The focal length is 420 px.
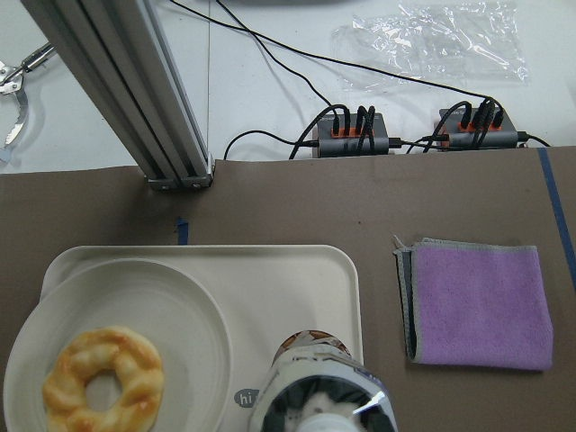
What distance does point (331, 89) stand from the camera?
630 millimetres

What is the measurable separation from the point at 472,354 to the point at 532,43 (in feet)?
1.758

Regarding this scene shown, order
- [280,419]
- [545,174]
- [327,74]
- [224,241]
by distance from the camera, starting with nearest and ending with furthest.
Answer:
[280,419] < [224,241] < [545,174] < [327,74]

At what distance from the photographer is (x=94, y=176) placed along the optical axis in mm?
459

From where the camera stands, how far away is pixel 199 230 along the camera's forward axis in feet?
1.432

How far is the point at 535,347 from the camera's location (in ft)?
1.252

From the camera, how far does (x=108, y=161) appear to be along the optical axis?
1.908ft

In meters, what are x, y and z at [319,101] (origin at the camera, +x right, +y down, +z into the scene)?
(0.046, -0.169, 0.621)

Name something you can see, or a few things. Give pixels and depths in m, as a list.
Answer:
- tea [319,396]: 0.189 m
- tray [297,288]: 0.415 m

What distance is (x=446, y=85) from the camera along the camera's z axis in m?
0.630

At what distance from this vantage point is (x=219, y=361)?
38.0 centimetres

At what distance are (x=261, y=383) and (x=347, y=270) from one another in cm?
13.5

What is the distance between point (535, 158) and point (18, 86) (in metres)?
0.705

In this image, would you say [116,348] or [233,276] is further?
[233,276]

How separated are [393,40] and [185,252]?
480 mm

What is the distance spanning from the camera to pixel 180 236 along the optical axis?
43.4 cm

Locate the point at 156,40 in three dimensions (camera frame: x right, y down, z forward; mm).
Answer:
(-84, -111, 264)

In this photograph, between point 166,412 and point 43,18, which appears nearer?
point 43,18
